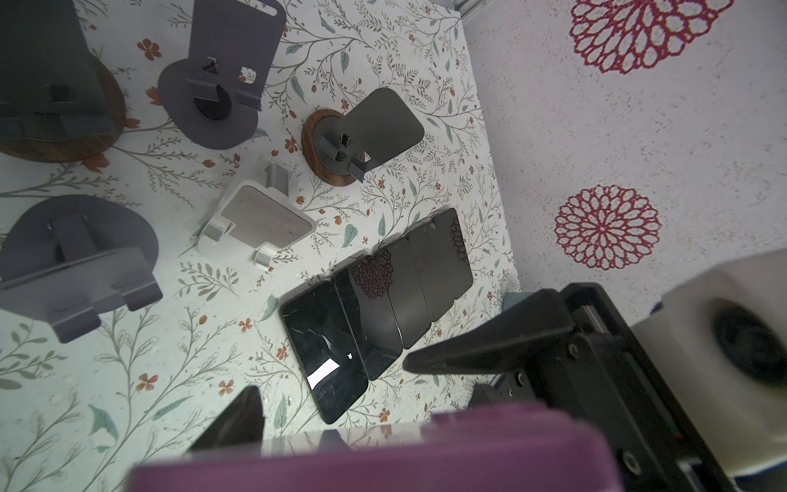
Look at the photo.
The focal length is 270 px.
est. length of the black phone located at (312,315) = 14.8 cm
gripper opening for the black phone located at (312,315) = 7.1 cm
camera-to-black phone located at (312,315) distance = 31.7 cm
